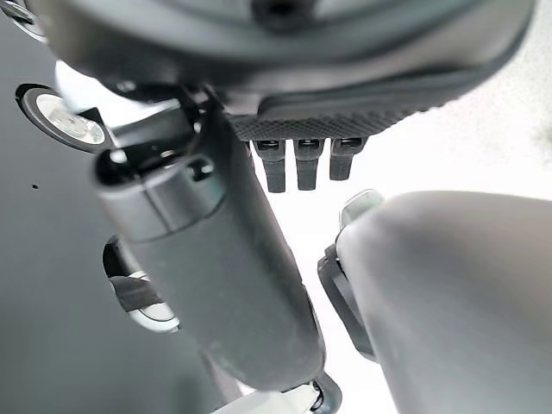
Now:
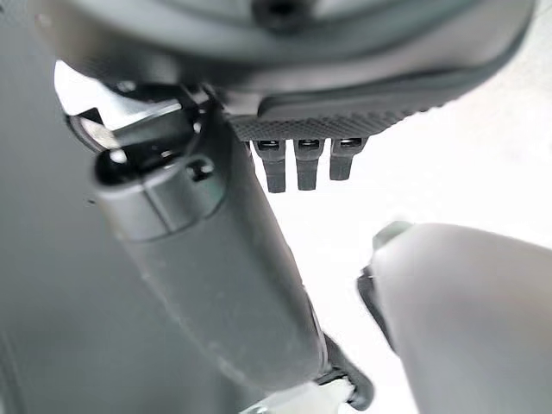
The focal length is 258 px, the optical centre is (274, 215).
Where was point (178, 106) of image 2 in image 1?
moved
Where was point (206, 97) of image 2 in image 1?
on the gripper
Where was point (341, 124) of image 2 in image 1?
on the gripper
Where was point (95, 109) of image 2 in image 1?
on the gripper
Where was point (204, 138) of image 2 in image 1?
on the gripper
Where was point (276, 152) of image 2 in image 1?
on the gripper
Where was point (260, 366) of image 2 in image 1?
on the gripper
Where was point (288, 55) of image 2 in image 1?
on the gripper
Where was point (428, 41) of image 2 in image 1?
on the gripper
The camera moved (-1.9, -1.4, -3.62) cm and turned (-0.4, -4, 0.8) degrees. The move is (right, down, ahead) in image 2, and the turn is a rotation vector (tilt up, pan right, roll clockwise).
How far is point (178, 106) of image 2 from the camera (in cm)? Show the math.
Match in image 1: it moved, so can't triangulate
Estimated depth ≈ 5.1 cm
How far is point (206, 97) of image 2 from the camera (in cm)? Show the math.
Match in image 1: it moves with the camera, so can't triangulate
Estimated depth ≈ 5.3 cm
